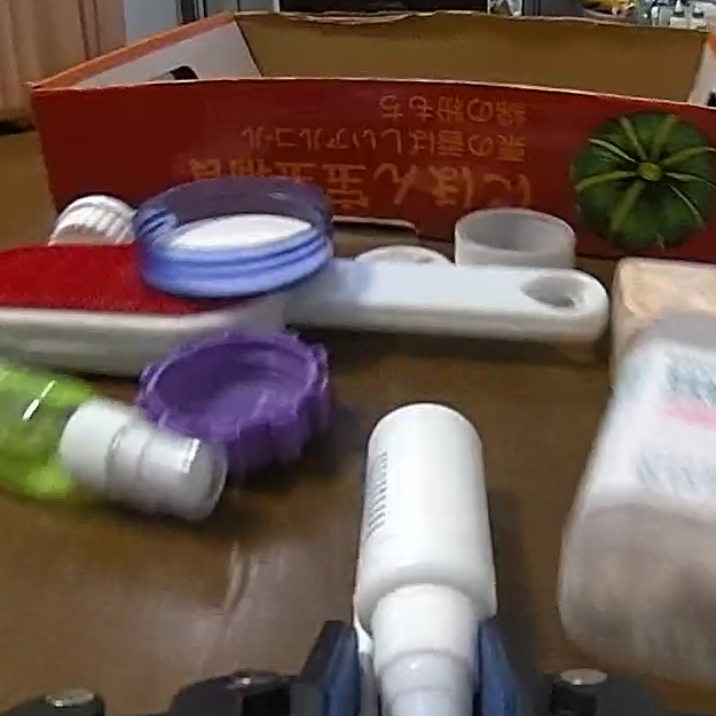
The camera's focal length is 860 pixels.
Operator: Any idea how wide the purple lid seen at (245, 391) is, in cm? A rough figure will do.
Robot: 5 centimetres or so.
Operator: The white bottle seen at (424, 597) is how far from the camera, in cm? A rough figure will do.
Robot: Approximately 15 centimetres.
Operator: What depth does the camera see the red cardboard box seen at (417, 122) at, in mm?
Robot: About 324 millimetres from the camera.
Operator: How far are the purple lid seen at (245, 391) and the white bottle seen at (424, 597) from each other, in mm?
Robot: Best guess: 101 millimetres.
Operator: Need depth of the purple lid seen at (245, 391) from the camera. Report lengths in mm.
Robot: 230 millimetres or so.
